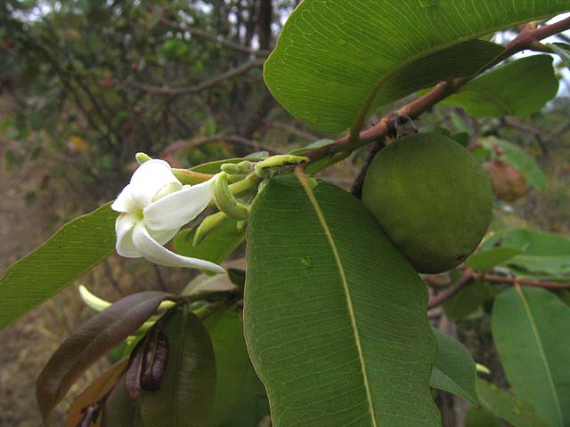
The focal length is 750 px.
Q: Looking at the picture, what's the actual width of the leaf midrib located at column 541, row 352?
A: 0.2 centimetres
Q: Looking at the picture, what's the actual width of the green fruit located at column 430, row 199?
[1] 4.6 centimetres [2] 2.8 centimetres
A: 1
Q: How far does the leaf midrib located at column 541, row 352 lie from the point of view of this shot?
[1] 20.0 centimetres [2] 36.5 centimetres
A: 2
